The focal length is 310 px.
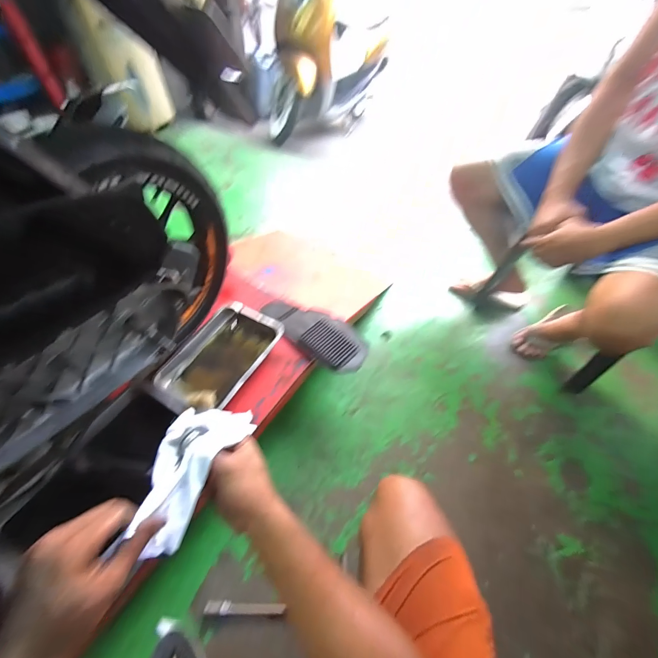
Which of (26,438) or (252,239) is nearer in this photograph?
(26,438)

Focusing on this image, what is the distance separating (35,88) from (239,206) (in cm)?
142.7

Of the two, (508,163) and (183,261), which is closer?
(183,261)

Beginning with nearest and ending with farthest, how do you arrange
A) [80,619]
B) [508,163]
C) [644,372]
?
[80,619], [508,163], [644,372]

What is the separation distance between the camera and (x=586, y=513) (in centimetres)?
77.9

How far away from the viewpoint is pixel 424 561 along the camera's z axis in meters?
0.447

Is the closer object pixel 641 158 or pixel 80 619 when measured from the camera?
pixel 80 619

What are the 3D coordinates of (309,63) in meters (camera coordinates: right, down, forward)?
(-0.111, -1.455, 1.735)

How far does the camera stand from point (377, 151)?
2.277 meters

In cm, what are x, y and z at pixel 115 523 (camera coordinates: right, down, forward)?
(-19.9, 18.1, 28.0)

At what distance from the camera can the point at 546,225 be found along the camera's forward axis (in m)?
0.772

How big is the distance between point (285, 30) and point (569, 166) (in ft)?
5.975

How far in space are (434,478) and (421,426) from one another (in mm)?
138

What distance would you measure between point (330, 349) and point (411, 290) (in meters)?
0.528

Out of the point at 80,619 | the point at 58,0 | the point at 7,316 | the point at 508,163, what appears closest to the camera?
the point at 80,619

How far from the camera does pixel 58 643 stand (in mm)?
232

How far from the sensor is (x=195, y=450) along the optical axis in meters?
0.353

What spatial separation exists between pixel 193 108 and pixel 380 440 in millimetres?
2582

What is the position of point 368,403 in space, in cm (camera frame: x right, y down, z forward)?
(11.4, 22.2, 92.8)

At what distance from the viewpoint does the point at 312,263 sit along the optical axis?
1.204 m

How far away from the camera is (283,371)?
81.5cm

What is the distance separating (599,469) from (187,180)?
1176 mm

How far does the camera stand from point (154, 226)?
0.456 metres
